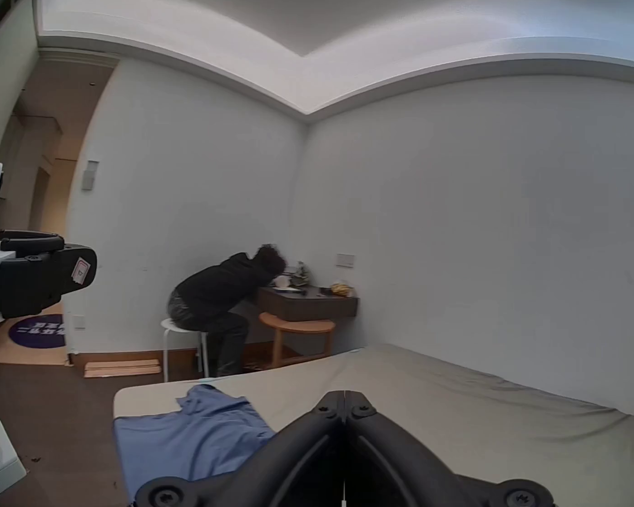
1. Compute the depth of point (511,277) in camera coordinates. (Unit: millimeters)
1049 millimeters
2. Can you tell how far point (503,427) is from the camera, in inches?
22.8 inches
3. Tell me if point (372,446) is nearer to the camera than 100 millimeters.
Yes
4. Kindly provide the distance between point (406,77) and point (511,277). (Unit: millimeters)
1513 millimeters
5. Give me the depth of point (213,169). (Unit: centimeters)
197.4 centimeters
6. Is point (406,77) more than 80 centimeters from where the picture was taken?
Yes
